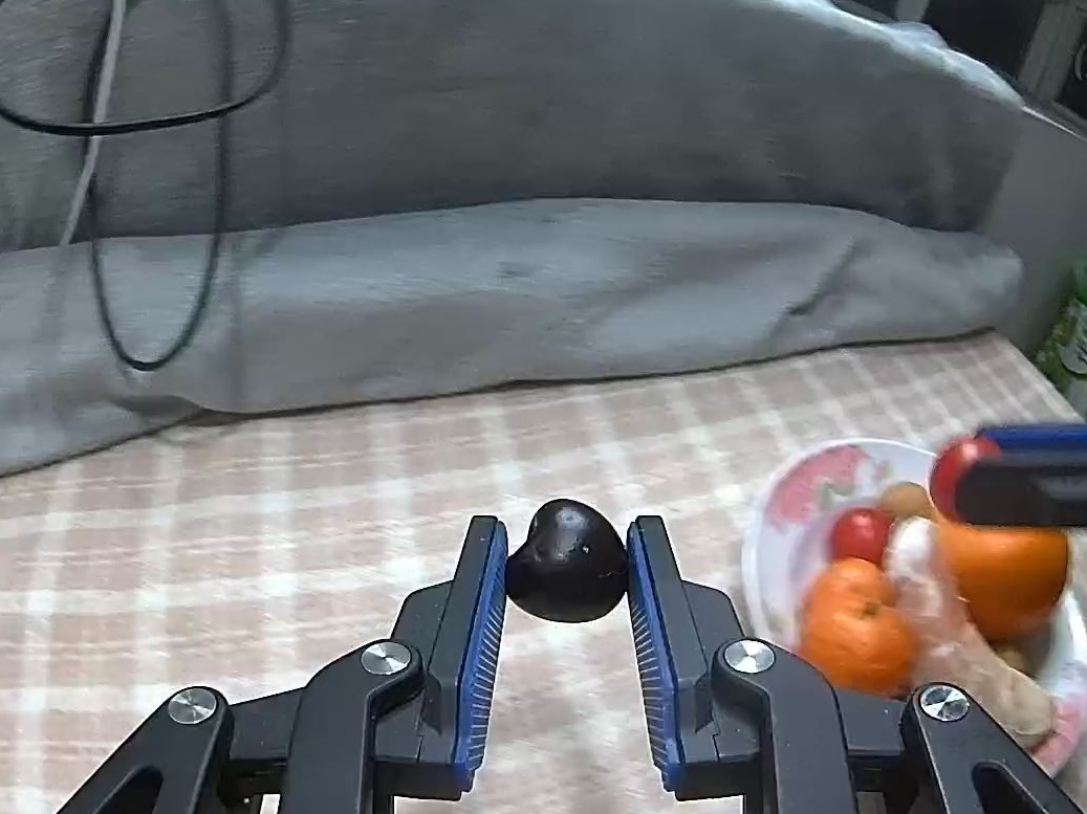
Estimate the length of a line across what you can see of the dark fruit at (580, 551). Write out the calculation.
Actual span ≈ 2.3 cm
Edges: (542, 618), (602, 515)
Span in pixels = √((602 - 542)² + (618 - 515)²) = 119 px
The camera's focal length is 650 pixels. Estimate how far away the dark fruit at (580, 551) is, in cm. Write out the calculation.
Depth = focal length · actual span / span in pixels = 650 · 2.3 / 119 = 12.6 cm
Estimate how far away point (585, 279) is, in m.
0.300
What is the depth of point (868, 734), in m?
0.066
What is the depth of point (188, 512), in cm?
21.5
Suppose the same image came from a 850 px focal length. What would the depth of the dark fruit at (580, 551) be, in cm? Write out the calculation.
Depth = focal length · actual span / span in pixels = 850 · 2.3 / 119 = 16.4 cm
